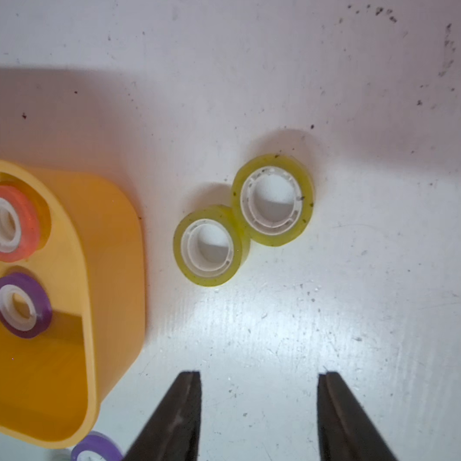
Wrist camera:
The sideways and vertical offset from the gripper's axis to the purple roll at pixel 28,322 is 7.9 inches to the left and 3.6 inches down.
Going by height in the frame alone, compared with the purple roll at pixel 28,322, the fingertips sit lower.
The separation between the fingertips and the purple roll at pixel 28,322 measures 9.9 inches.
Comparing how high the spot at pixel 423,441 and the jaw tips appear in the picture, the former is lower.
